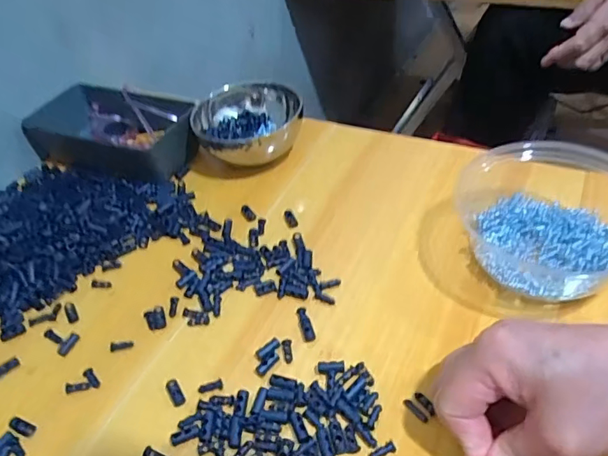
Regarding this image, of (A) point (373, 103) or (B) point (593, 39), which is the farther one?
(A) point (373, 103)

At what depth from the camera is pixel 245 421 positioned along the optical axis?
1.064 ft

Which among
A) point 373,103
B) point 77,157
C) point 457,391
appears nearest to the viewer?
point 457,391

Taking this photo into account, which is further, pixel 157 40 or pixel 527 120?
pixel 527 120

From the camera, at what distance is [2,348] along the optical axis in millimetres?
393

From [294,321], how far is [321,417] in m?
0.08

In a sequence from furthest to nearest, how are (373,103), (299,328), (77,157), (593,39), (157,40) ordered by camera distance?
(373,103) > (157,40) > (593,39) > (77,157) > (299,328)

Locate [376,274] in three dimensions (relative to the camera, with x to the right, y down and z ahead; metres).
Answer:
(0.058, 0.037, 0.404)

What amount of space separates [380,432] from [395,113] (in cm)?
135.0

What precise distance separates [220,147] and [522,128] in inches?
44.96

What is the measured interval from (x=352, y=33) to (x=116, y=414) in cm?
125.4

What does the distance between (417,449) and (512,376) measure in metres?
0.09

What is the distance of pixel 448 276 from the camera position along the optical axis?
1.290 feet

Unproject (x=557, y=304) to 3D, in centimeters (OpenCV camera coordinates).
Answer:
(18.0, 5.4, 36.0)

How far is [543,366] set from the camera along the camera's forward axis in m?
0.24

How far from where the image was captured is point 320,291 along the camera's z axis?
1.296 feet

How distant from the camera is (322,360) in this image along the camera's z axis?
352 millimetres

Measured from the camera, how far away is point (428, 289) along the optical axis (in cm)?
38.8

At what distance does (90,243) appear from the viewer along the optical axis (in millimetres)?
454

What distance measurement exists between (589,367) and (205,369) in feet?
0.79

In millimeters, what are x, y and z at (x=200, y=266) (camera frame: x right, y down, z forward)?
(-87, 33, 428)

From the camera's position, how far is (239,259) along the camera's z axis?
0.43 m

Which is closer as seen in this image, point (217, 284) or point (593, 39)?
point (217, 284)
